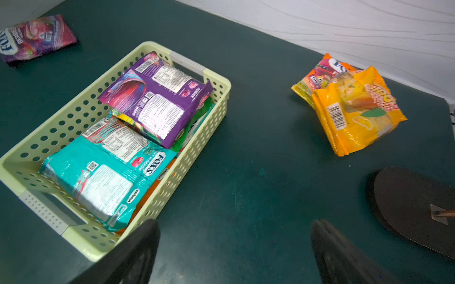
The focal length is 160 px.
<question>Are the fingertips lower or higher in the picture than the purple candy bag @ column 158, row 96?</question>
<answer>lower</answer>
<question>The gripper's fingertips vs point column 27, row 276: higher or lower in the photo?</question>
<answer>higher</answer>
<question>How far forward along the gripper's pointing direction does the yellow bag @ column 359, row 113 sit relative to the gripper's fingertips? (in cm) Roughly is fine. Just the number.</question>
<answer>24</answer>
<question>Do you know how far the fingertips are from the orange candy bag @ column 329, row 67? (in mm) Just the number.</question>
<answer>450</answer>
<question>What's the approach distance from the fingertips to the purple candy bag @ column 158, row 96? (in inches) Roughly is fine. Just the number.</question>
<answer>9</answer>
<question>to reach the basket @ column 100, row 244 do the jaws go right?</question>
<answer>no</answer>
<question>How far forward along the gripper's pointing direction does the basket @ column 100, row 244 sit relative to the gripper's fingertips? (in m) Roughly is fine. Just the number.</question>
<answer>0.06</answer>
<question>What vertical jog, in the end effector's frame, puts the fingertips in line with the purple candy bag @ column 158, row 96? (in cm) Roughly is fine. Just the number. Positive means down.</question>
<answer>-2</answer>
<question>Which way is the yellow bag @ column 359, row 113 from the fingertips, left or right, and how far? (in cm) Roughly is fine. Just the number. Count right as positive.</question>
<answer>25</answer>
